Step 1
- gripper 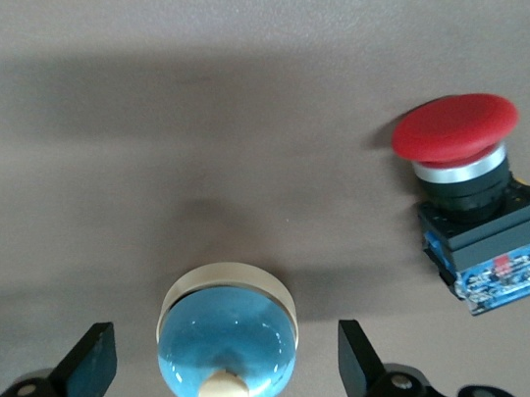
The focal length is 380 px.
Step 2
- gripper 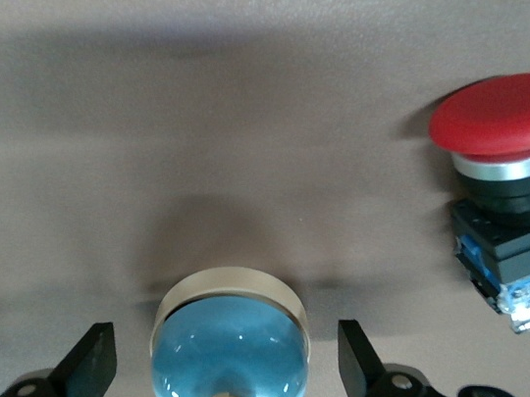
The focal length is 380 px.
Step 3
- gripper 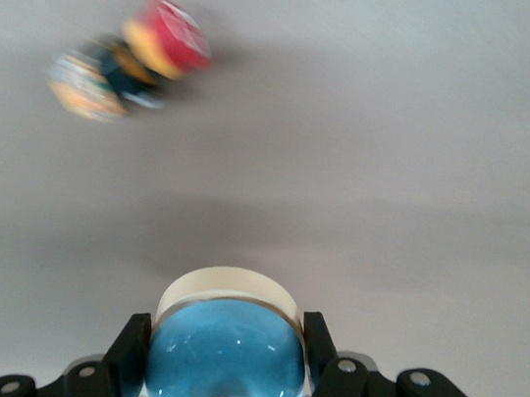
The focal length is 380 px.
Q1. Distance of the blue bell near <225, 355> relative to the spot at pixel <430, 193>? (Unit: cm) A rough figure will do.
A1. 18

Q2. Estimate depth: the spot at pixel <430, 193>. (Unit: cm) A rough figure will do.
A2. 24

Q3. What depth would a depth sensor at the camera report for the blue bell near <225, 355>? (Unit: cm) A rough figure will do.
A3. 12

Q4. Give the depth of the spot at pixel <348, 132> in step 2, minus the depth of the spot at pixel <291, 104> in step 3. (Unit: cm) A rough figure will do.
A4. -10

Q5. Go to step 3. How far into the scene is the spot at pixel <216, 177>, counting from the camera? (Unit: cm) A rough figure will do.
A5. 25

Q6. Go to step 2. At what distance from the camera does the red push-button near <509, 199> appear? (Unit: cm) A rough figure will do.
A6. 11

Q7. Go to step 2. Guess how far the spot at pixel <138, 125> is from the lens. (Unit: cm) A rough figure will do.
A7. 12

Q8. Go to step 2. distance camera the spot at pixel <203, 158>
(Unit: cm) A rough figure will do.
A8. 13

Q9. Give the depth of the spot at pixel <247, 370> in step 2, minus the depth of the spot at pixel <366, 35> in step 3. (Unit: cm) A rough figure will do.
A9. -9

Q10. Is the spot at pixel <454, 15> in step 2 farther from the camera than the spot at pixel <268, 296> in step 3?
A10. No

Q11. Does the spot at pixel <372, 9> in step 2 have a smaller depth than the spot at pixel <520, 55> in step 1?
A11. Yes

